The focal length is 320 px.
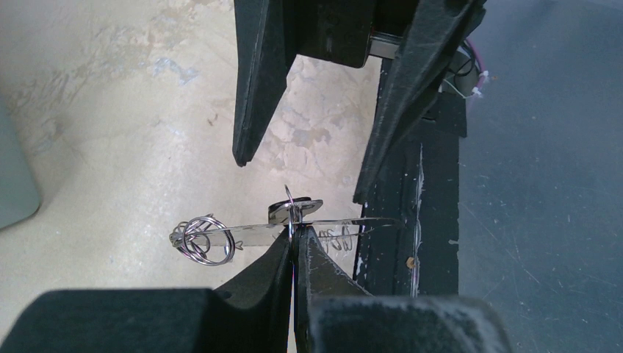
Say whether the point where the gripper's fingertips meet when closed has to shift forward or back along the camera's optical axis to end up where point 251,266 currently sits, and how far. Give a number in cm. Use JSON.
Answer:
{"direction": "back", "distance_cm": 5.3}

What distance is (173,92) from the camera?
0.39 m

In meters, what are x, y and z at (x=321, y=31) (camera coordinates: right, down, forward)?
(0.003, -0.075, 0.161)

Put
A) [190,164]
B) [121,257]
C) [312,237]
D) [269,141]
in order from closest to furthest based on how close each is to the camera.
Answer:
[312,237] < [121,257] < [190,164] < [269,141]

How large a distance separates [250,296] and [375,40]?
142mm

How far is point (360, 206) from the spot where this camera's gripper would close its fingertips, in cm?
22.1

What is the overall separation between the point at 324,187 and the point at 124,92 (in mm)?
266

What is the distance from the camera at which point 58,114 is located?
35.3 centimetres

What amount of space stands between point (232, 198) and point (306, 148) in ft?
0.34

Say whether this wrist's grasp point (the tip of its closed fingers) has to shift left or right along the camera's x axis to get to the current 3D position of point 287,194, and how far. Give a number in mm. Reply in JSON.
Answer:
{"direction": "left", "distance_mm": 24}

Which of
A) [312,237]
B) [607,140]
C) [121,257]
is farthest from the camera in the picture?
[607,140]

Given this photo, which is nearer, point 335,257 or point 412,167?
point 335,257

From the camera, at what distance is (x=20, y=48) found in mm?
380

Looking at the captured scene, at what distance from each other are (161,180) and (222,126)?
9.1 cm

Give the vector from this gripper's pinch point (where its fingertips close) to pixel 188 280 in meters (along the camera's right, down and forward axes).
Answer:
(-0.116, 0.074, 0.156)

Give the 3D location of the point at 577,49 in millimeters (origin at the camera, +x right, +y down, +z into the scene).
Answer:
(432, -214, 517)

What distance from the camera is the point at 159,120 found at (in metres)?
0.37

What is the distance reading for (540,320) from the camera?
0.33 metres

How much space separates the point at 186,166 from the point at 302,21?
0.800ft

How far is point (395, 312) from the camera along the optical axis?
0.108ft

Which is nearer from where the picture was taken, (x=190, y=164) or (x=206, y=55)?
(x=190, y=164)

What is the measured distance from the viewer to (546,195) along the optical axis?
39.4 cm

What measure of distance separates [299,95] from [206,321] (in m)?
0.40

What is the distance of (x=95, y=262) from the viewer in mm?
298

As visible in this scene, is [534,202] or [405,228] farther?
[534,202]

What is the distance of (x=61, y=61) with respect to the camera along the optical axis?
0.38 metres

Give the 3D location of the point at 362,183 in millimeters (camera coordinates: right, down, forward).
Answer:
(18, 2, 125)
